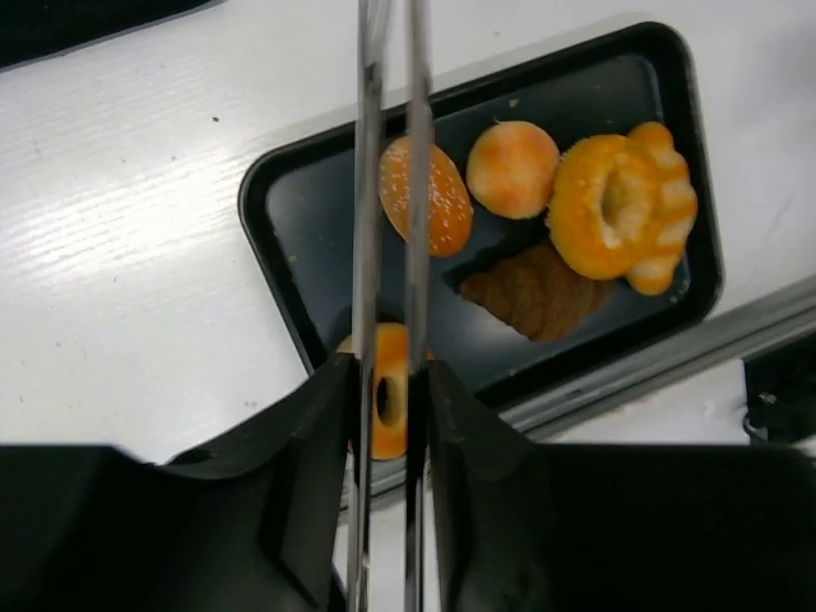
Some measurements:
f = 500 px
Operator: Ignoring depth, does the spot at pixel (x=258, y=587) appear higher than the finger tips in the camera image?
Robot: No.
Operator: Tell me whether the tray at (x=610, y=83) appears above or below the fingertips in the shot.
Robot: The tray at (x=610, y=83) appears above the fingertips in the shot.
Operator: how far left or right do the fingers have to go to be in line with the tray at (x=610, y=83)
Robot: Looks like 6.1 inches right.
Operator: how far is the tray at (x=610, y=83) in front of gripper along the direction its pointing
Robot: I'd say 11.3 inches.
